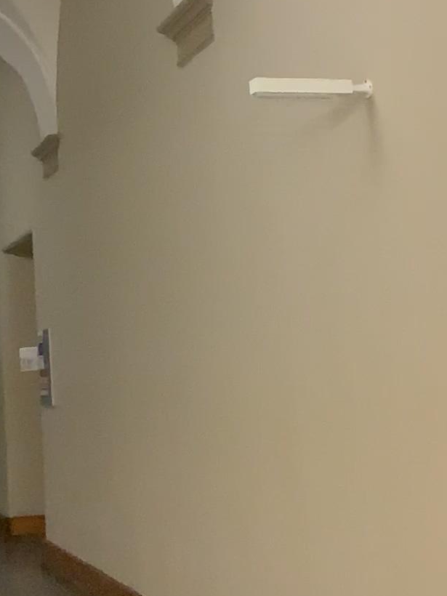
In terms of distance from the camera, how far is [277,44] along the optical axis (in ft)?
15.5

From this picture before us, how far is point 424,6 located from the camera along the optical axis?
3681 mm

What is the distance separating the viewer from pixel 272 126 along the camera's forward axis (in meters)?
4.86

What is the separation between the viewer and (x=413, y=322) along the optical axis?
12.8 feet

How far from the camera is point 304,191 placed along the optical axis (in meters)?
4.60

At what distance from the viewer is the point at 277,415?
4.90 meters

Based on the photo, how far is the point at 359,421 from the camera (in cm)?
431
